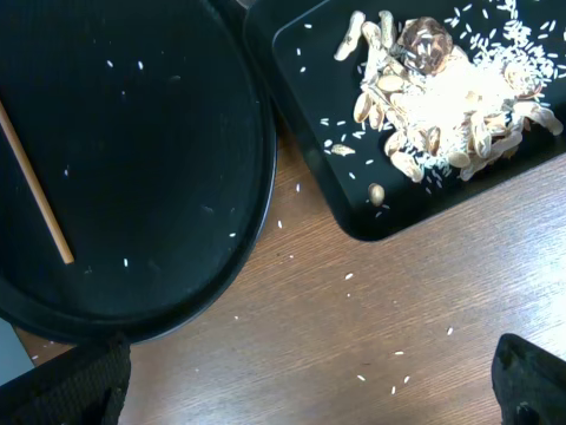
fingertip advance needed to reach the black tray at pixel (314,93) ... 23.9 cm.
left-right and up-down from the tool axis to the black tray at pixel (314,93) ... 0.2 cm right; 3.0 cm up.
